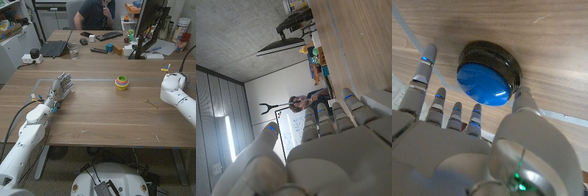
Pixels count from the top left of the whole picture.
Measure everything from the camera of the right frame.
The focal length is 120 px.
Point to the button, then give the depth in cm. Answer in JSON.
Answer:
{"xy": [487, 76], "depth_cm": 12.9}

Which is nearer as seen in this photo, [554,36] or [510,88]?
[554,36]

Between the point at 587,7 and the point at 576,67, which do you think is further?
the point at 576,67

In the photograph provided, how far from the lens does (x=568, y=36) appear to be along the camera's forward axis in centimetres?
10.7

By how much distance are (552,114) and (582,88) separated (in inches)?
2.65

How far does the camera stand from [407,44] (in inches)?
7.78

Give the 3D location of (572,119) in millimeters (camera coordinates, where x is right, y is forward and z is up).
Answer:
(120, 192, -30)

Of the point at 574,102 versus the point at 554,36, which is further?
the point at 574,102

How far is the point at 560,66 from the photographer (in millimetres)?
131

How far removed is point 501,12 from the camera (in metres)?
0.108

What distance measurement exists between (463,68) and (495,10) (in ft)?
0.199

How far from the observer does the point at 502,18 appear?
0.367ft

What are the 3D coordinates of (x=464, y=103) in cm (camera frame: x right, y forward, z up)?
(-7.0, 31.4, -1.3)

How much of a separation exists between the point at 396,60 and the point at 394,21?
13.3 cm

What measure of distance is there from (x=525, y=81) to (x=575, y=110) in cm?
7.6

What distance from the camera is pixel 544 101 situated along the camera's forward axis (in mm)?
184

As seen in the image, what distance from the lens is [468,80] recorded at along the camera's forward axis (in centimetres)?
14.6

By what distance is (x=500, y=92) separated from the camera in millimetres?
141
